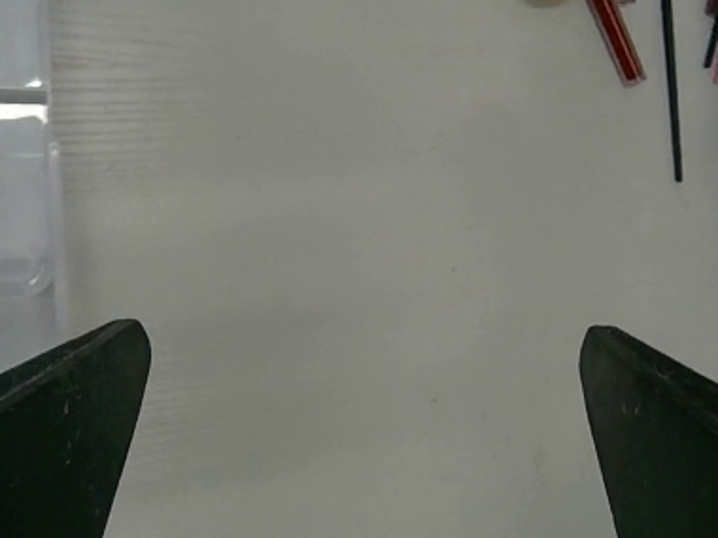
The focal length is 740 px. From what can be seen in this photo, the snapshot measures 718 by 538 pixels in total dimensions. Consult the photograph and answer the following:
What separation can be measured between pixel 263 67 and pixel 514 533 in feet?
0.998

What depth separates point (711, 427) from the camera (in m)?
0.089

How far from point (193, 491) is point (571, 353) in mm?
232

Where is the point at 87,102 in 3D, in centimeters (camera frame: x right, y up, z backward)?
(-11.7, 7.2, -32.1)

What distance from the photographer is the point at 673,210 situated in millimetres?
468

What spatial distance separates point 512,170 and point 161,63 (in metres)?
0.197

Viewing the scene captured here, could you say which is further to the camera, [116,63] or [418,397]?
[418,397]

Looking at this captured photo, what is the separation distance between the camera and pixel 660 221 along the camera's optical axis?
0.464 m

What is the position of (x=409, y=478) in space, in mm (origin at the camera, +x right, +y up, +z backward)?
(28, -115, -407)

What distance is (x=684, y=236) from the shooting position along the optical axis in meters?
0.475

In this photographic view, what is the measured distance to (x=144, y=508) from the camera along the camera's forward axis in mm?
350

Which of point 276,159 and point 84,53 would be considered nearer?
point 84,53

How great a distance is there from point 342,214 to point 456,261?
0.238 feet

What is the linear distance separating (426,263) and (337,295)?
0.175 feet

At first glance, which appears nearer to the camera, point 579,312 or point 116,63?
point 116,63

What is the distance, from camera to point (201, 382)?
0.355m

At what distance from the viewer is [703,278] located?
485mm

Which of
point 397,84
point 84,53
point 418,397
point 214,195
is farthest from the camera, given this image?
point 418,397

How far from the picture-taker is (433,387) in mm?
408

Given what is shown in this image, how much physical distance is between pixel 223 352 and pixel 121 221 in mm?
77

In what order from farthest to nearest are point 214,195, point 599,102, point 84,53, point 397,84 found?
point 599,102 → point 397,84 → point 214,195 → point 84,53

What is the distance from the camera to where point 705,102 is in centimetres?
47.0

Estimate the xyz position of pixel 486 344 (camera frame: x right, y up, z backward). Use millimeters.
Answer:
(73, -43, -419)
